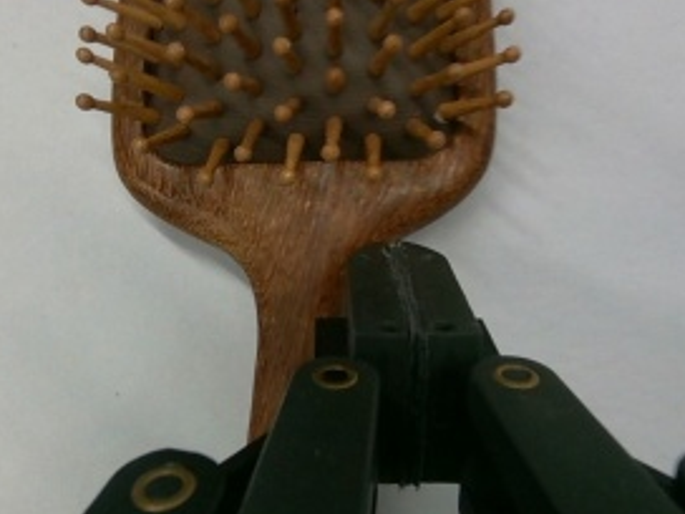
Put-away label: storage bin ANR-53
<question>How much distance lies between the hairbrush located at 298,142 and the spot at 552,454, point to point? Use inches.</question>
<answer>2.5 inches</answer>
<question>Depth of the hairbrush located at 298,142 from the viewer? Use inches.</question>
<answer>3.7 inches</answer>
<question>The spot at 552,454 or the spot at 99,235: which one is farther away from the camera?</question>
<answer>the spot at 99,235</answer>
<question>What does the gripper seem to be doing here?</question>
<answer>Reaching for or handling a hairbrush.</answer>
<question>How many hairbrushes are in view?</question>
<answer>Just one.</answer>
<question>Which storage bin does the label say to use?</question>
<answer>The label says to use storage bin ANR-53.</answer>
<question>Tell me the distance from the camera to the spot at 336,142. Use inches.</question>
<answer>3.7 inches</answer>
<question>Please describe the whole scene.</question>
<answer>A brown wooden paddle brush with ball-tipped bristles lies on a plain, pale surface. A dark gripper with brass-coloured rings at its joints comes in from the bottom, with its fingers closed together over part of the brush's handle area.</answer>
